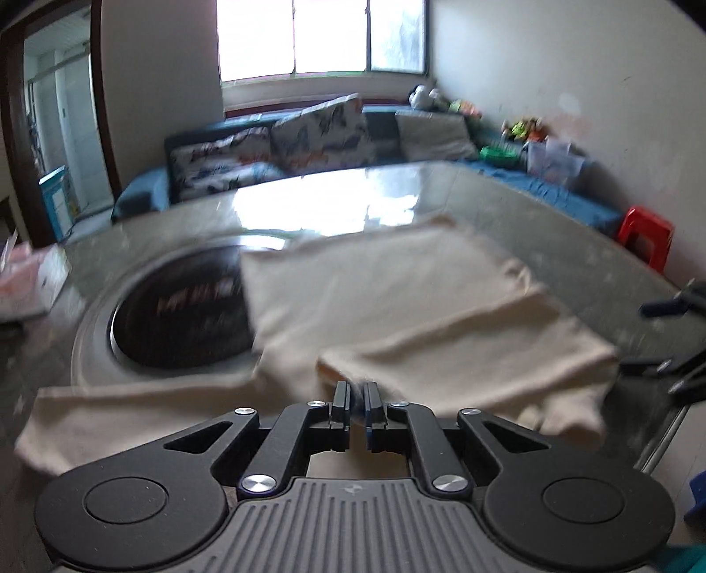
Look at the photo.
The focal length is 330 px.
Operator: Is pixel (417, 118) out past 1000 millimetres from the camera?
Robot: Yes
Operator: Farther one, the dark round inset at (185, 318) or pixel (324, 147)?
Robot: Pixel (324, 147)
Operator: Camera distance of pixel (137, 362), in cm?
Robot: ~23.7 centimetres
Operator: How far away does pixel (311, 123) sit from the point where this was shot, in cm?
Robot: ~174.1 centimetres
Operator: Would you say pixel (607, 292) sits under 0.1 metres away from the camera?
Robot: No
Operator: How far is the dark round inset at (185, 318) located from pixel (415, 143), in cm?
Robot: ~219.3 centimetres
